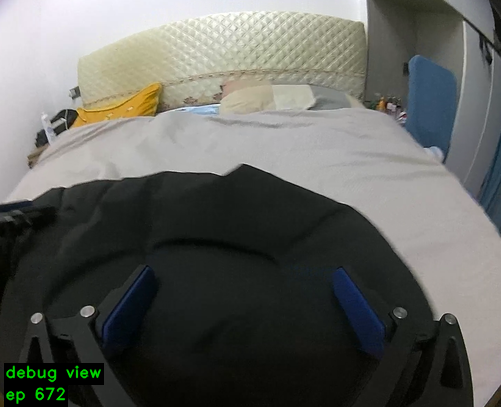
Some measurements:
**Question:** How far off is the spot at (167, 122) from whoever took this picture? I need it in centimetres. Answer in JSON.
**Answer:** {"value_cm": 64.8}

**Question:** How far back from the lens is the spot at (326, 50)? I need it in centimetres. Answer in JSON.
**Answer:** {"value_cm": 83.6}

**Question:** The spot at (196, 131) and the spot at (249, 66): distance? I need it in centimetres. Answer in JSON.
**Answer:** {"value_cm": 58.5}

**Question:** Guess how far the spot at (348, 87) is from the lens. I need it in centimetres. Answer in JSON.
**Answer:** {"value_cm": 95.1}

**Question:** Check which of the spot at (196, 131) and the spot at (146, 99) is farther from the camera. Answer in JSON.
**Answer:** {"value": "spot at (146, 99)"}

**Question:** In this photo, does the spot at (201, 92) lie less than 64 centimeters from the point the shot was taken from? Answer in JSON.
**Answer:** {"value": false}

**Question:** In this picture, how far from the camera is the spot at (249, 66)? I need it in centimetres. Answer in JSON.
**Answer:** {"value_cm": 91.9}

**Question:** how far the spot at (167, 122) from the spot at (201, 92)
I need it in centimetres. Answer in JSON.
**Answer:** {"value_cm": 47.3}

